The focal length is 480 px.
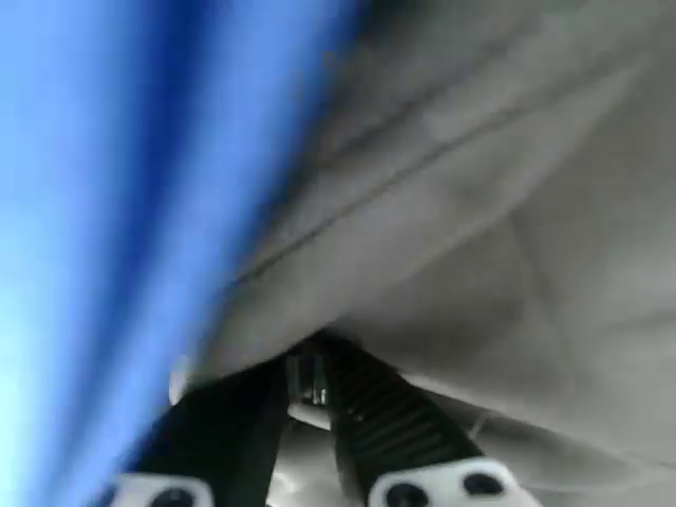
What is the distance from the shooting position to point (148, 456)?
8.2 cm

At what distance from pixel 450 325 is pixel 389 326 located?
0.015 meters

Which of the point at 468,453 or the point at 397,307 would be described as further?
the point at 397,307

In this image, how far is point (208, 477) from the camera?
0.256 ft

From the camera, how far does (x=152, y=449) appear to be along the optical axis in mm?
84

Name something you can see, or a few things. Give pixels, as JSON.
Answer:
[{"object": "blue shirt", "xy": [128, 212]}]

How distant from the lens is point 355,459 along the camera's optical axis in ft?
0.271

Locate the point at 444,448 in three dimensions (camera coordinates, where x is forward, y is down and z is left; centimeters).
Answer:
(8.4, 3.5, -2.1)

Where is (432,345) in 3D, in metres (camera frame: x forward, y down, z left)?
(0.125, 0.025, -0.028)

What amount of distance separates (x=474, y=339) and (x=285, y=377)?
0.160 ft

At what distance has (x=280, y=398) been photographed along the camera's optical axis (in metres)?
0.112

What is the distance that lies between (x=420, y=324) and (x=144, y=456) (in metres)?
0.070

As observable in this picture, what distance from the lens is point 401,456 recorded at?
0.083 m

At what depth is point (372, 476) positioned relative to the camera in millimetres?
79

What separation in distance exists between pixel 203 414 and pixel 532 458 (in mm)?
106

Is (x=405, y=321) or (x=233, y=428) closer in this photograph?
(x=233, y=428)

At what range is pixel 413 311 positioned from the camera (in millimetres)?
121
